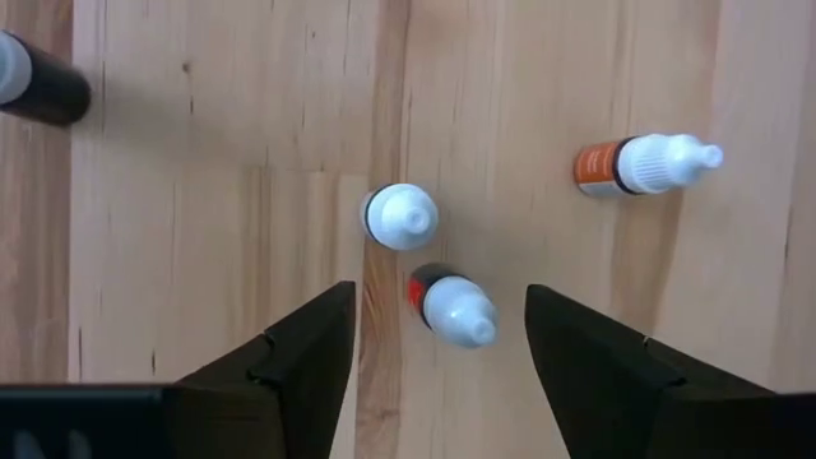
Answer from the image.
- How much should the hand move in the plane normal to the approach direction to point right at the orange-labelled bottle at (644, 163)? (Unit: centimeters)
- right: 5.8 centimeters, up: 3.4 centimeters
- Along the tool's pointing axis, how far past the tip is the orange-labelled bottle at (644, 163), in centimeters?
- about 2.3 centimeters
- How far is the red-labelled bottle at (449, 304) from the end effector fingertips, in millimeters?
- about 3 millimeters
